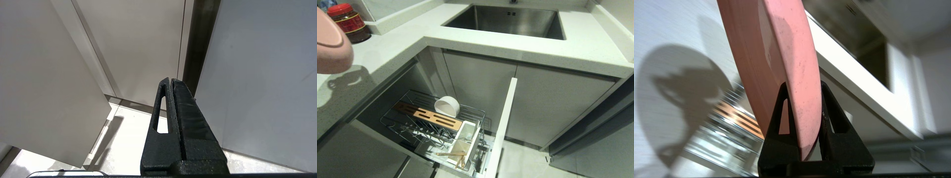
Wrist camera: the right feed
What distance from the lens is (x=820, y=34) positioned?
488 millimetres
